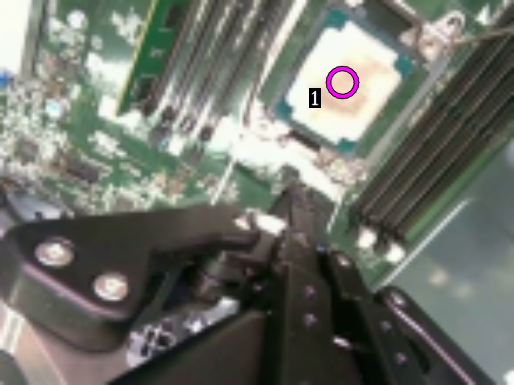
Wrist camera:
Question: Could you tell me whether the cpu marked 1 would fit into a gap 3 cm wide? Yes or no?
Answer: no

